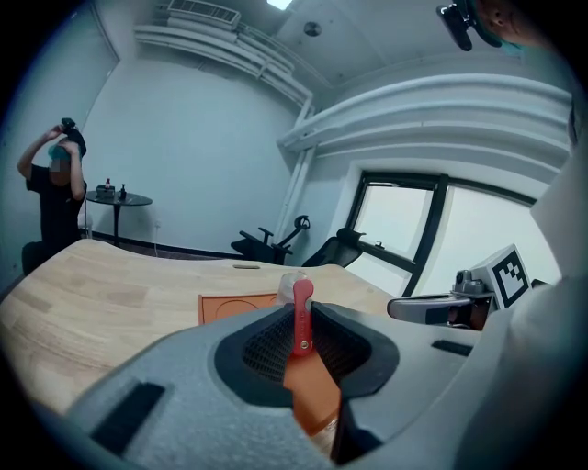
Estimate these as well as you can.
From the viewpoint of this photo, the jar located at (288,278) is twenty-six centimetres away.
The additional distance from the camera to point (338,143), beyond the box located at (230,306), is one hundred twenty-six centimetres.
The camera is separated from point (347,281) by seventy-three centimetres.
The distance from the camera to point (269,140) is one hundred eighty-one centimetres.
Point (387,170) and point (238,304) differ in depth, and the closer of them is point (238,304).
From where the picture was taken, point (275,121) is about one hundred seventy-five centimetres away.
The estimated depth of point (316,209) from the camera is one hundred seventy-four centimetres.
